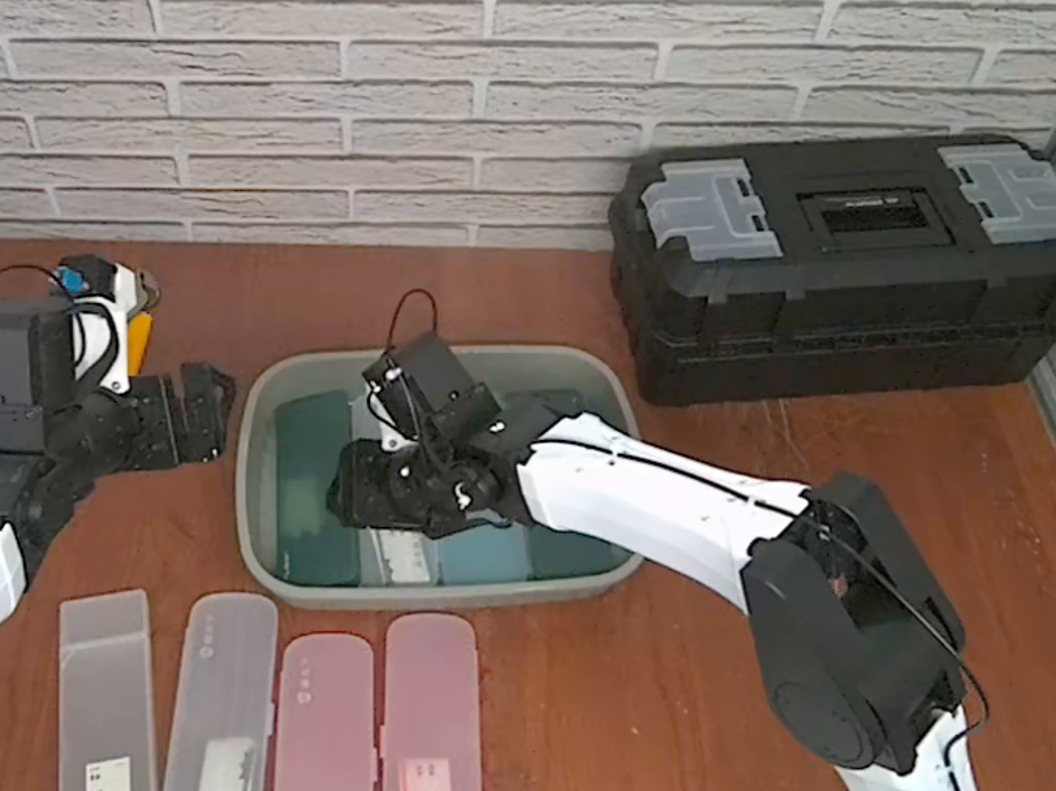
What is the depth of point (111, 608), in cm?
94.5
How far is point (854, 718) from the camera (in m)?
0.550
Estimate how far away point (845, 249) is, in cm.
99.4
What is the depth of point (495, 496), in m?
0.725
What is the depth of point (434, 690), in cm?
91.2
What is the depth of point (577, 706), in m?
0.915
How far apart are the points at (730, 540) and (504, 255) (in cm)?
70.1
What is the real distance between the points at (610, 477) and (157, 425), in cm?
29.8
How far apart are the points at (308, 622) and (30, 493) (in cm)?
41.1
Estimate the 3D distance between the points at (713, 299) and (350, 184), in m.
0.421
